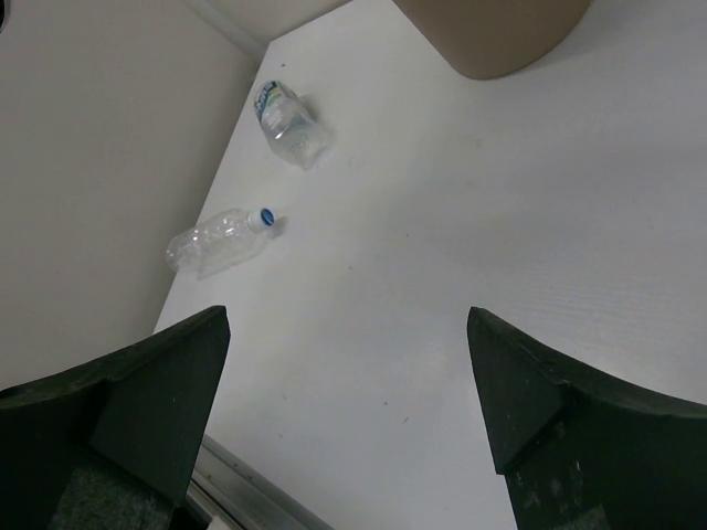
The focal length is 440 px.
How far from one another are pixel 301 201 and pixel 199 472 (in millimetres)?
367

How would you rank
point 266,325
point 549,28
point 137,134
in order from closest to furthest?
1. point 549,28
2. point 266,325
3. point 137,134

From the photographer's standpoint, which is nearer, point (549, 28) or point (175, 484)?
point (175, 484)

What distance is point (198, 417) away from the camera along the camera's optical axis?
4.86 inches

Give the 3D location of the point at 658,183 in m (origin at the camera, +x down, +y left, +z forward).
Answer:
(-0.056, -0.212, 0.307)

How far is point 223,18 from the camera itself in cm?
85.0

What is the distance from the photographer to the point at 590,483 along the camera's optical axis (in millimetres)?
69

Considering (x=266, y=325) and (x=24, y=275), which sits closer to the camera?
(x=266, y=325)

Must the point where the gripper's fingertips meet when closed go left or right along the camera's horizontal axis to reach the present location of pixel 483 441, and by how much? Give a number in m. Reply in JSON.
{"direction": "right", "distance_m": 0.095}

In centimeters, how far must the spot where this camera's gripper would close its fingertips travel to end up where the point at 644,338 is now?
23.1

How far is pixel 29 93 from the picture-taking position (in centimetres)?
64.9

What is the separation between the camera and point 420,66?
20.96 inches

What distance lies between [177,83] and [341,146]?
0.42m

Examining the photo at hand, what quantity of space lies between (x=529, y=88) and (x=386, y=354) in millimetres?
288

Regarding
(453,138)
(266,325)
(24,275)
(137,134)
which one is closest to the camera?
(453,138)

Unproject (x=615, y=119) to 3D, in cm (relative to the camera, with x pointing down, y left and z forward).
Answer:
(-11.4, -20.3, 34.5)

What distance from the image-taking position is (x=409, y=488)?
0.35 metres

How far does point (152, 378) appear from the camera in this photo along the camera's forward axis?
3.84 inches

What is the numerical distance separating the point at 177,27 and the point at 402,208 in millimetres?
633

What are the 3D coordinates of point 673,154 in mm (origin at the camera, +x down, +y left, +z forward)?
(-77, -222, 307)

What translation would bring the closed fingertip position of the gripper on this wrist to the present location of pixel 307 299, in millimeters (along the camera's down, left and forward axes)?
(26, 60, 363)

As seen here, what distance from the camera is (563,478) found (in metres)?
0.08

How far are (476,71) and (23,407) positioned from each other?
46.7 cm

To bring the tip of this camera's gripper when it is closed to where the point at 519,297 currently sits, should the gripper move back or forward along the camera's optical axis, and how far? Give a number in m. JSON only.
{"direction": "forward", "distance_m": 0.195}

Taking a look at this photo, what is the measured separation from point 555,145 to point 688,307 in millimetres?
170

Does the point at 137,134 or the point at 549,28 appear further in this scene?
the point at 137,134

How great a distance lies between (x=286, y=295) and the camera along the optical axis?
1.777 feet
